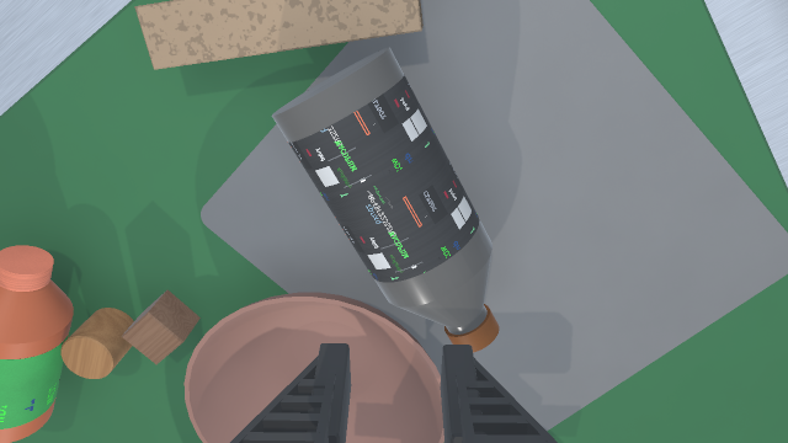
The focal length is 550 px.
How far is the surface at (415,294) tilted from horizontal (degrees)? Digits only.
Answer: 16
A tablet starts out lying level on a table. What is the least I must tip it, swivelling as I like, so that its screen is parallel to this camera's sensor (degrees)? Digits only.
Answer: 24
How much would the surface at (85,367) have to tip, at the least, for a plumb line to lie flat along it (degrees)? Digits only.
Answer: 90
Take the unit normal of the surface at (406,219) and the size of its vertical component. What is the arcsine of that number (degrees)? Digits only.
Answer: 78
